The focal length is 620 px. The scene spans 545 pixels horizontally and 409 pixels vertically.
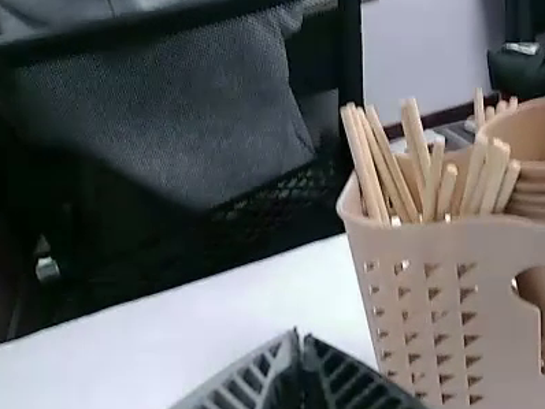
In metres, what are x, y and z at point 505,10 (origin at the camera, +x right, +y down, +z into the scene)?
(0.907, -0.757, 2.369)

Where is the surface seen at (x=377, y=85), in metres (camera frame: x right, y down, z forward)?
(0.404, -0.460, 2.377)

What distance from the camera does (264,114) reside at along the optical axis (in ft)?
2.798

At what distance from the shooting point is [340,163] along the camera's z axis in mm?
864

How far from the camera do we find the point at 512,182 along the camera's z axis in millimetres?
254

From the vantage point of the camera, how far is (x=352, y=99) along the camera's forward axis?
0.792 m

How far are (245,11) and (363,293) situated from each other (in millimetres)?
448

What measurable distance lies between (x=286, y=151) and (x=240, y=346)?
1.442ft

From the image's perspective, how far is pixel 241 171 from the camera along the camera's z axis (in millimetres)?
857

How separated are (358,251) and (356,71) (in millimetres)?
508

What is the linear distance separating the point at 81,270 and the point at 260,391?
2.501 feet

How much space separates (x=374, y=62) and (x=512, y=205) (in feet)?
7.083

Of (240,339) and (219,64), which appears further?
(219,64)

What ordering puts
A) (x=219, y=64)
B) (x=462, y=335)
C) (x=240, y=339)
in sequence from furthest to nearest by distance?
1. (x=219, y=64)
2. (x=240, y=339)
3. (x=462, y=335)

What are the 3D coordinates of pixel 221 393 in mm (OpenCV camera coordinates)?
(-9, 33, 107)

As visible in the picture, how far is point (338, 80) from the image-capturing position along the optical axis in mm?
781

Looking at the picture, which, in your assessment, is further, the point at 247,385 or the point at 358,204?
the point at 358,204

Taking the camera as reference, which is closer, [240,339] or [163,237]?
[240,339]

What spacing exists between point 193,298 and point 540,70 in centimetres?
122.0

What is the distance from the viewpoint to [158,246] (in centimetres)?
84.4

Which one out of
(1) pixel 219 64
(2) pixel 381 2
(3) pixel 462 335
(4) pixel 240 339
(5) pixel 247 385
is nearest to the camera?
(5) pixel 247 385

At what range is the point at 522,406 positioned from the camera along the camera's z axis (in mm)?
322

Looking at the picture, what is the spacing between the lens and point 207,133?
829mm
